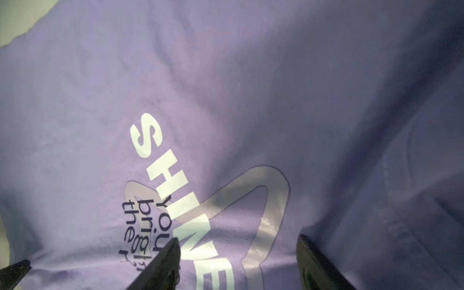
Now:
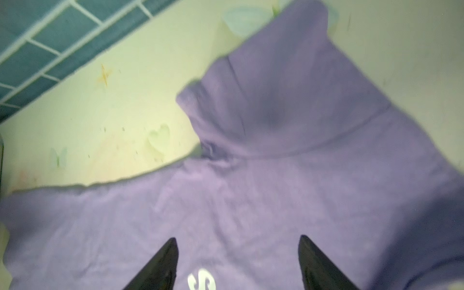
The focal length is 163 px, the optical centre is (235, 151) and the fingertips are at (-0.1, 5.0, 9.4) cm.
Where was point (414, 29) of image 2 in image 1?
out of view
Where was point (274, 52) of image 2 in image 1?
out of view
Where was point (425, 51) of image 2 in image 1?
out of view
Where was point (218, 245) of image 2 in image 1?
[161, 71]
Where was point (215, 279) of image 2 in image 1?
[161, 125]
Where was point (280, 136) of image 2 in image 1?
out of view
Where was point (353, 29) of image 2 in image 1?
out of view
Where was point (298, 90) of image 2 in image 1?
out of view
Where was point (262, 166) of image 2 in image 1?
out of view
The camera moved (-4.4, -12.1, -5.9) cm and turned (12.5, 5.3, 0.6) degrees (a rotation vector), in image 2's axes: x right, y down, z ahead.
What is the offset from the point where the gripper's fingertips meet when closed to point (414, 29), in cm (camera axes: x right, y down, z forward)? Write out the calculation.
In image 1: out of view, so can't triangulate
Depth by eye ≈ 14.0 cm
Right of the camera ≈ 15.3 cm
Down from the camera ≈ -9.8 cm
Offset = (right, down, depth) - fingertips = (15.3, -9.8, 14.0) - (-0.1, 5.0, 9.4) = (15.4, -14.8, 4.6) cm
Would the fingertips close on that exact spot? no
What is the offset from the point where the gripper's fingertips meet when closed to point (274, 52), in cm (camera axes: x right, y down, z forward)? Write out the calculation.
In image 1: out of view, so can't triangulate
Depth by eye ≈ 17.2 cm
Right of the camera ≈ 4.1 cm
Down from the camera ≈ -9.8 cm
Offset = (right, down, depth) - fingertips = (4.1, -9.8, 17.2) - (-0.1, 5.0, 9.4) = (4.2, -14.8, 7.8) cm
Would the fingertips close on that exact spot? no
